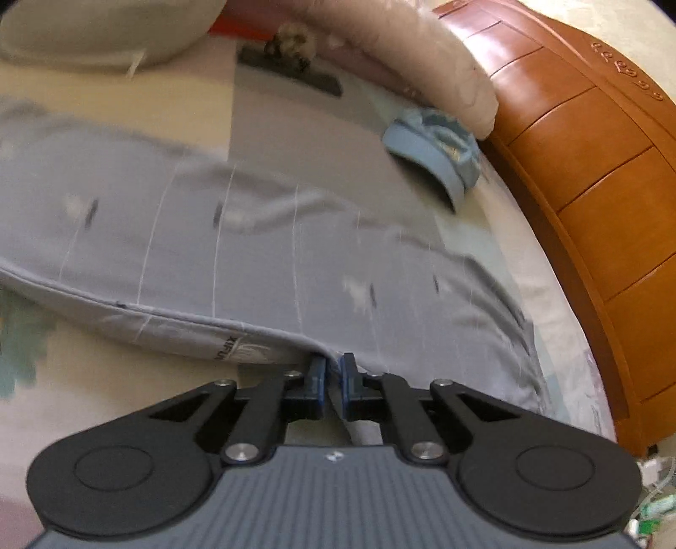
Please estimate how far point (242, 449) lies from point (590, 284). I need it in centimeters.
Between point (242, 449) and point (590, 284), the distance is 77.2 cm.
Does point (456, 129) or point (110, 416) sit farther from the camera?
In this photo, of point (456, 129) and point (110, 416), the more distant one is point (456, 129).
Is point (590, 284) nearer the camera than point (519, 342) is?
no
